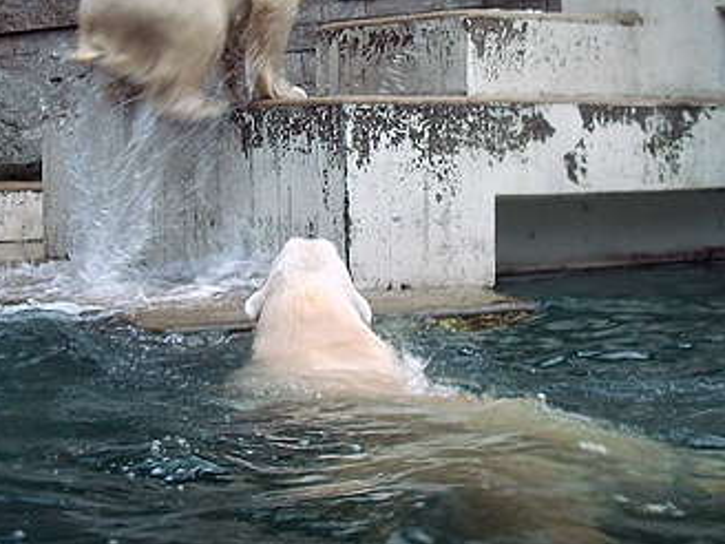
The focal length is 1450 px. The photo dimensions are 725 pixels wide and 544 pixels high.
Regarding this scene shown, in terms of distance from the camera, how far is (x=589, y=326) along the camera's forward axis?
5.74m

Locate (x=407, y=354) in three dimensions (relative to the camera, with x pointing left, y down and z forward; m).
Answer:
(-0.15, 0.28, 4.97)

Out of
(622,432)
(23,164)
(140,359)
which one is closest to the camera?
(622,432)

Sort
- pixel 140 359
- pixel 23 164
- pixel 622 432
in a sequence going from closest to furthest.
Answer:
pixel 622 432, pixel 140 359, pixel 23 164

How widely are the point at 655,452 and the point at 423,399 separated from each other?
2.20 feet

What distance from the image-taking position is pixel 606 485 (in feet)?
10.6

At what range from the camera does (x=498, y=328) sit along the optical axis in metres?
5.71

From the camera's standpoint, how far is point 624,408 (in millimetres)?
4201

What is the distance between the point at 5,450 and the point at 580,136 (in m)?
3.72

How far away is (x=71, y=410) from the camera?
13.9 feet

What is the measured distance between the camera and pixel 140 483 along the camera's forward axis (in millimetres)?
3427

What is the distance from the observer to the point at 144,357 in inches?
196

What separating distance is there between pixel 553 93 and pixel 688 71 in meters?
0.82

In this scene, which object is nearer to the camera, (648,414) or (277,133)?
(648,414)

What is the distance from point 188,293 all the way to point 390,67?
6.13ft

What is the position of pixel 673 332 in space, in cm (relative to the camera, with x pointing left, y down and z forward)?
(-118, 23, 556)

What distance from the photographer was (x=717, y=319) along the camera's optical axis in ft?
19.3

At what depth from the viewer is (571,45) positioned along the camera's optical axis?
7.34m

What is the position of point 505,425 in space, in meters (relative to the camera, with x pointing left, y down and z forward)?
(-0.35, 0.38, 3.64)

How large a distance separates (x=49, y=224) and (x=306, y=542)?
192 inches

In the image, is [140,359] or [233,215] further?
[233,215]

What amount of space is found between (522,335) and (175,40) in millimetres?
1917

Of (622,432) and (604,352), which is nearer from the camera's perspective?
(622,432)
